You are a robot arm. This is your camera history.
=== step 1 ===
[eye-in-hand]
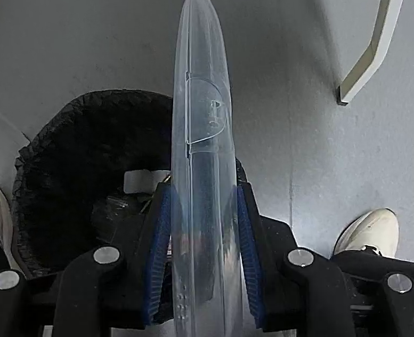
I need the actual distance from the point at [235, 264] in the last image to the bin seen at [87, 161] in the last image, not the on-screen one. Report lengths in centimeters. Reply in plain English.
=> Close to 36.8 cm.
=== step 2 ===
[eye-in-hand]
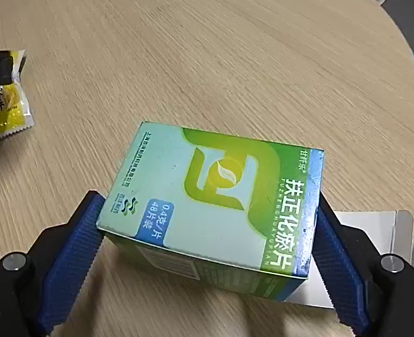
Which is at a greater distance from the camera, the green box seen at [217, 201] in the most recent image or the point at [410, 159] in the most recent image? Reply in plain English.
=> The point at [410, 159] in the most recent image is the more distant one.
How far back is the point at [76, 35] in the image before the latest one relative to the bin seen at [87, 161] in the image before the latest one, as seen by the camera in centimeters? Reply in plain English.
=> 23.7 cm farther.
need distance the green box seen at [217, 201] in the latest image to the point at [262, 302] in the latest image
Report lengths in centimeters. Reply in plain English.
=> Best guess: 8.0 cm.
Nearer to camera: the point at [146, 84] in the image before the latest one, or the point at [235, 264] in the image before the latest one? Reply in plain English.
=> Closer: the point at [235, 264] in the image before the latest one
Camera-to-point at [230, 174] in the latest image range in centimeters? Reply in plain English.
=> It's 11.5 cm away.
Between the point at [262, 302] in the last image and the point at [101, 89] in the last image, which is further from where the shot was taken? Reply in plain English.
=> It's the point at [101, 89] in the last image.
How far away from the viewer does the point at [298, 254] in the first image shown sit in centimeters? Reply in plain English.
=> Around 8.2 cm.
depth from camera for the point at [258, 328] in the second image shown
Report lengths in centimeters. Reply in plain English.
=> 15.0 cm from the camera.
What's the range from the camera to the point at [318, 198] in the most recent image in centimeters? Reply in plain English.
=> Roughly 10.8 cm.
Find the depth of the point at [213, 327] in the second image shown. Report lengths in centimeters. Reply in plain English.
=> 15.1 cm from the camera.
